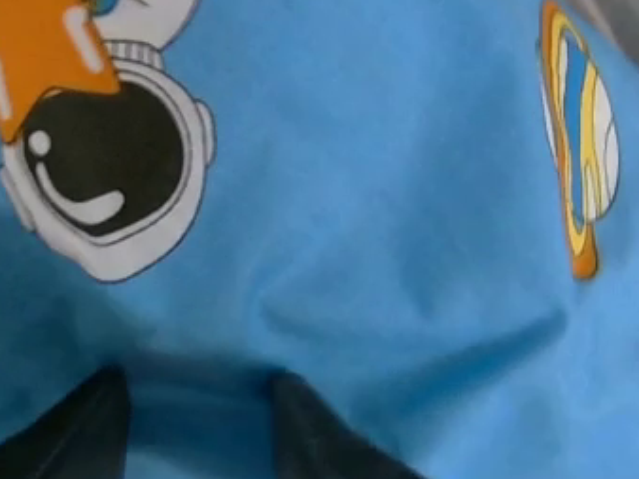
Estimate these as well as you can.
**Depth difference? the spot at pixel (x=244, y=421) vs. the spot at pixel (x=55, y=330).**
The spot at pixel (x=244, y=421) is 22 mm farther back.

**please estimate depth for the spot at pixel (x=214, y=358)**
About 129 mm from the camera.

**Checking: how far is the spot at pixel (x=197, y=470) from my camera right now?**
Somewhere near 143 mm.

**depth from camera for the spot at pixel (x=191, y=226)**
About 124 mm from the camera.

**distance the spot at pixel (x=197, y=470) and the spot at pixel (x=191, y=226)**
Straight line: 52 mm.

**Along the viewing direction, how far away is the spot at pixel (x=418, y=108)?**
140 mm, roughly.

**camera to the spot at pixel (x=91, y=241) distance pls**
Estimated at 116 mm.

**Estimate the distance that separates the spot at pixel (x=214, y=358) and the spot at pixel (x=244, y=421).**
That's roughly 19 mm.

